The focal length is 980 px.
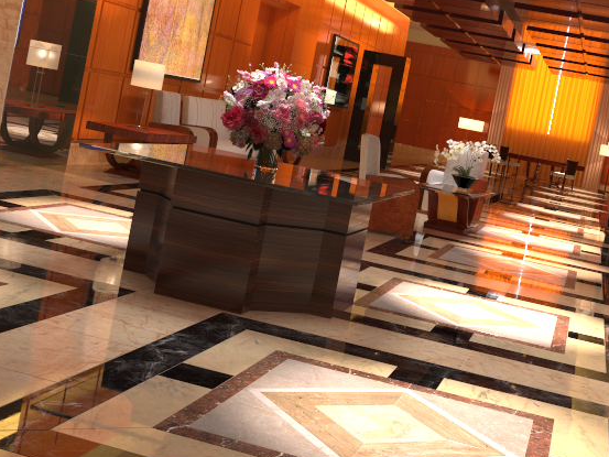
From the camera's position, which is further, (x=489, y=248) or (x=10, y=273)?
(x=489, y=248)

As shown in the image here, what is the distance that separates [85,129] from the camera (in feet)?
36.7

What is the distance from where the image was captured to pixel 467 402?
4.48 meters

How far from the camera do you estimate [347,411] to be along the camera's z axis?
13.3 ft

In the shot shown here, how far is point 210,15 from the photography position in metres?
13.5

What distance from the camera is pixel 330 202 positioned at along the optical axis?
5633mm

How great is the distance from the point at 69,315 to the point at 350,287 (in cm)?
184

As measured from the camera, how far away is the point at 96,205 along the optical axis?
839cm

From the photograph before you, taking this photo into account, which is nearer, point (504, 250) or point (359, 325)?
point (359, 325)

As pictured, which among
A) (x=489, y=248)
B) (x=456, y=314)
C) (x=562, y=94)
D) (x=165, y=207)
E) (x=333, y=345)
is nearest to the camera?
(x=333, y=345)

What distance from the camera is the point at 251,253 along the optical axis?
5.37 metres

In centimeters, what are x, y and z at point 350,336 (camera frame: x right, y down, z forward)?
(25, 58, 535)

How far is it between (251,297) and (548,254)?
6050 mm

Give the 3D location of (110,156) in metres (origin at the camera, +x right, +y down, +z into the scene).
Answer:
(-2.08, -0.78, 10.75)

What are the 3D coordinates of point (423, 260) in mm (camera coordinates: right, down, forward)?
(1051, 282, 8627)

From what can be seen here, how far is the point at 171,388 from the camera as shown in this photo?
3985 mm

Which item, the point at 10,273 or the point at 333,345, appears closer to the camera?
the point at 333,345

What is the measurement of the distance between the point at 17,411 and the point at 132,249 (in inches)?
102

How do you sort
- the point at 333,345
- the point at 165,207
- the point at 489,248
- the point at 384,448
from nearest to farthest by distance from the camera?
the point at 384,448, the point at 333,345, the point at 165,207, the point at 489,248

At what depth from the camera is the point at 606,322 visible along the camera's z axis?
23.5 feet

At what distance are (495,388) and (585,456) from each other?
0.85 meters

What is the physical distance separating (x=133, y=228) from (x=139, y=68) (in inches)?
197

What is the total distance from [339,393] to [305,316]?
1371 millimetres
